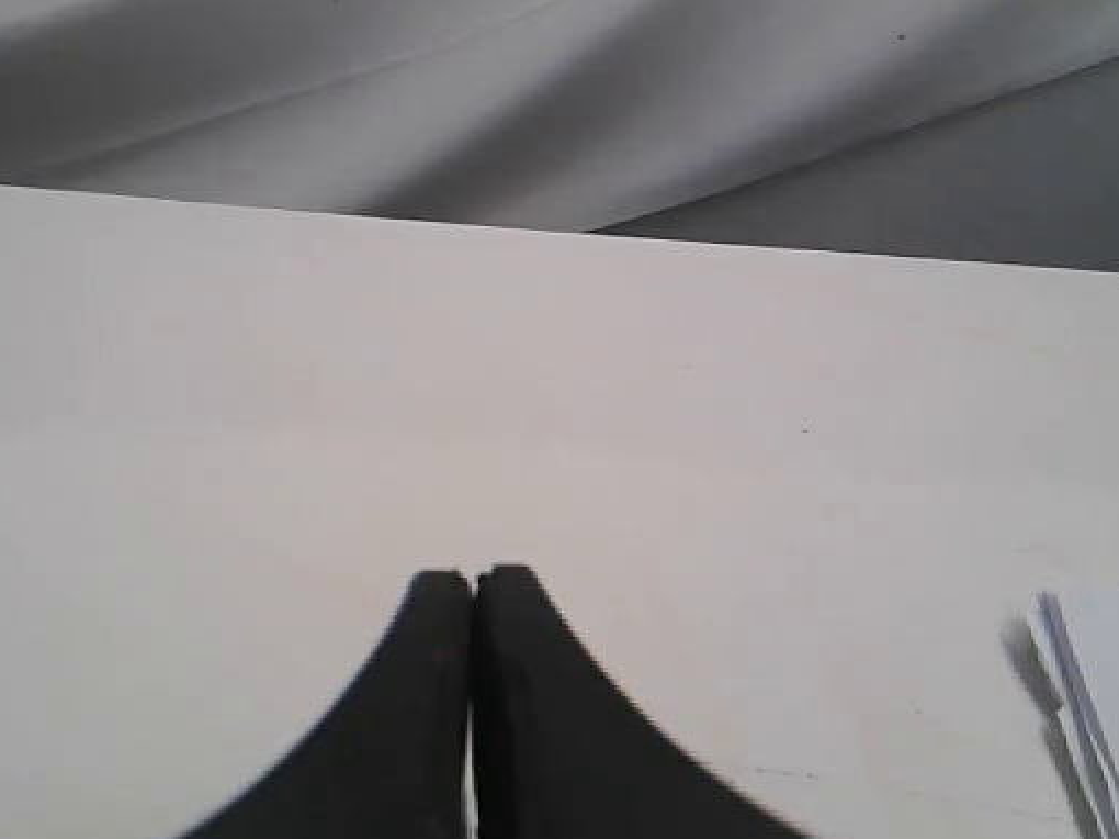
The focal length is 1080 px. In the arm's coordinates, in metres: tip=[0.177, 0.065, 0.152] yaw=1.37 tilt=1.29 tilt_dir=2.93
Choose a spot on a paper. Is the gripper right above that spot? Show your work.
Paper: pixel (1104, 736)
Where the gripper would land: below the image
Gap right in the image ≈ 0.200 m
Gap up in the image ≈ 0.129 m
Image right, in the arm's axes = (cos(yaw), sin(yaw)) = (cos(1.37), sin(1.37)) = (0.199, 0.980)
Image up, in the arm's axes = (-sin(yaw), cos(yaw)) = (-0.980, 0.199)
Move = gap right * image right + gap up * image up = 0.200 * (0.199, 0.980) + 0.129 * (-0.980, 0.199) = (-0.087, 0.222) m
New position = tip + move = (0.177, 0.065) + (-0.087, 0.222) = (0.090, 0.287) m
Distance to move = sqrt((-0.087)^2 + 0.222^2) = 0.238 m
Lined up (within 0.02 m)? 0.238 >= 0.02, so no
